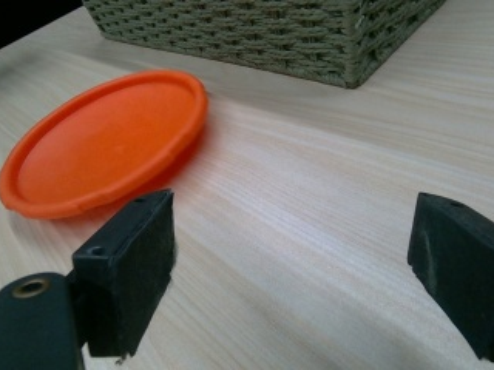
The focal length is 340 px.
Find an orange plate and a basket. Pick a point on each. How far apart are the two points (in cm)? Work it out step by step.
Orange plate: at (94, 150), depth ≈ 24.6 cm
Basket: at (323, 42), depth ≈ 21.4 cm
Difference across the image ≈ 17.5 cm
Depth difference = 24.6 − 21.4 = 3.2 cm
Straight-line distance = √(difference across the image² + depth difference²) = √(17.5² + 3.2²) = 17.8 cm
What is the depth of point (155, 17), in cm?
32.7
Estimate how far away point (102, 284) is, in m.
0.06
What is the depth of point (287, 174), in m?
0.19
